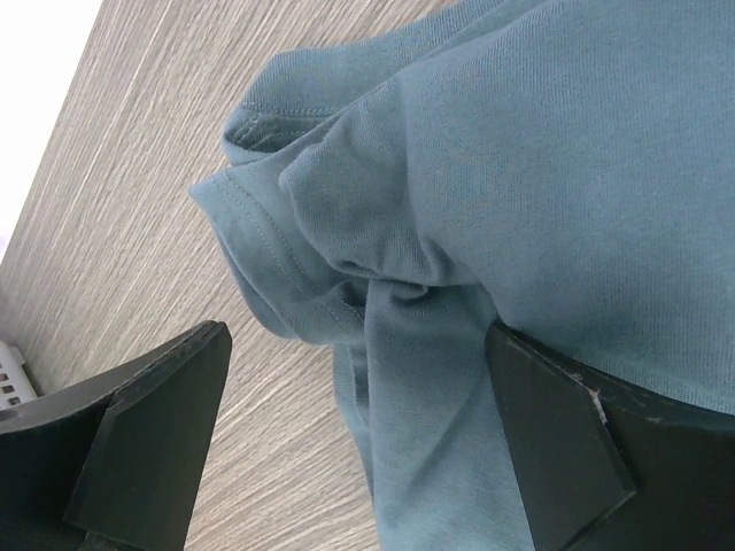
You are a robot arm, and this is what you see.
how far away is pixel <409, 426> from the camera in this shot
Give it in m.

The depth is 0.145 m.

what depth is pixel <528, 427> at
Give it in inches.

About 4.5 in.

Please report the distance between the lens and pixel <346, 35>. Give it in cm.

Pixel <346, 35> sits about 16.7 cm away.

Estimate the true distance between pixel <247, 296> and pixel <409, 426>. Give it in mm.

I get 71 mm.

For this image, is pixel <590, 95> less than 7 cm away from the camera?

no

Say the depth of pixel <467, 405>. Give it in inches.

5.6 in, roughly.

